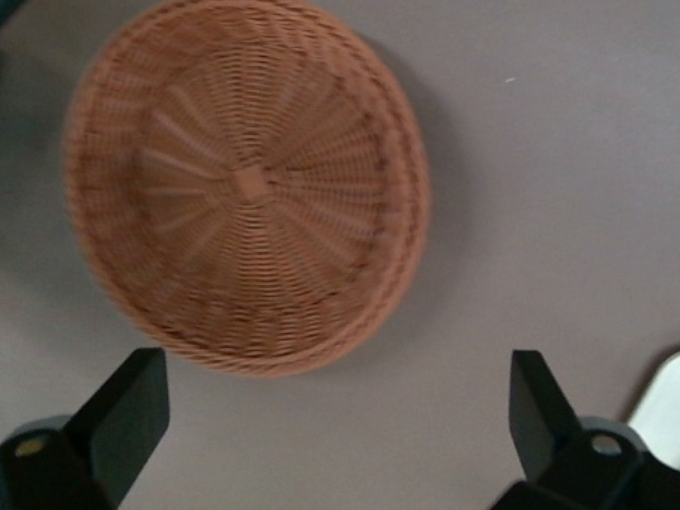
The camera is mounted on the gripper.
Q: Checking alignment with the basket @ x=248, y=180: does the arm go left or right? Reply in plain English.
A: Should be left.
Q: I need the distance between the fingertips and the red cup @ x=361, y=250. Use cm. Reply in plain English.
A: I can't tell, because I don't see any red cup.
